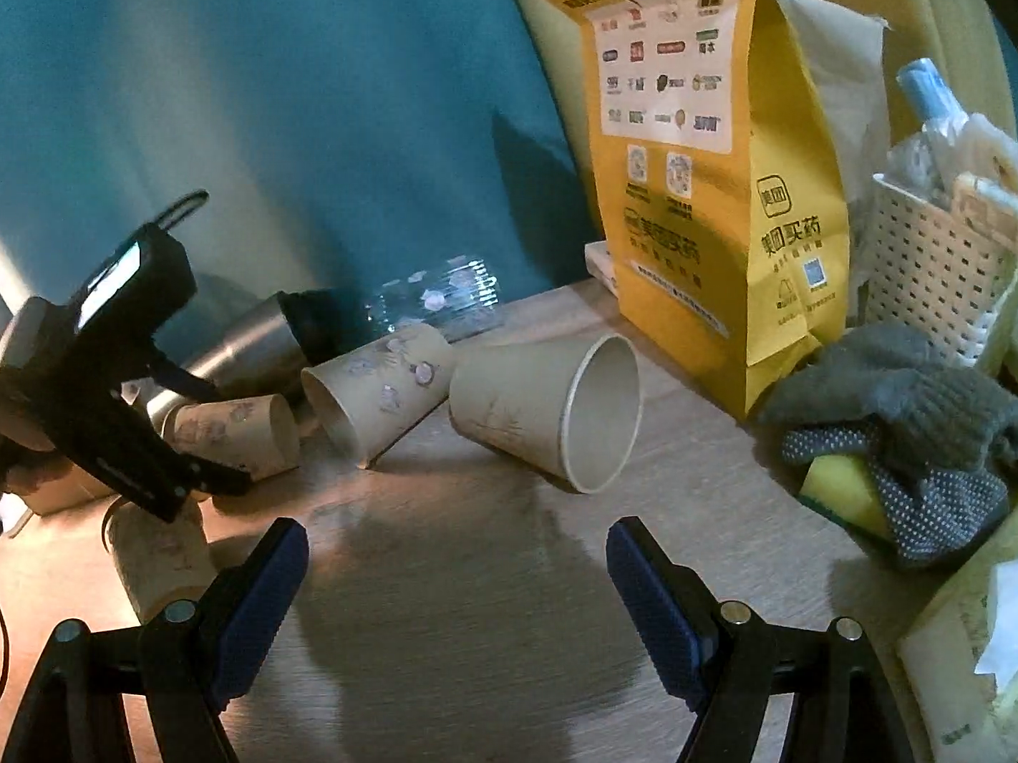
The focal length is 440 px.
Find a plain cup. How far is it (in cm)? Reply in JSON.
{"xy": [550, 412], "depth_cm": 17.6}
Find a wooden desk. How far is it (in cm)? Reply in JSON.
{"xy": [464, 613], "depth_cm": 17.4}
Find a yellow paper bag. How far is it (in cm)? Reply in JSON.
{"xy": [700, 169], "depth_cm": 15.3}
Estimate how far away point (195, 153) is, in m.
0.277
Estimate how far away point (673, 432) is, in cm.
21.4
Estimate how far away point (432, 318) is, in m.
0.321
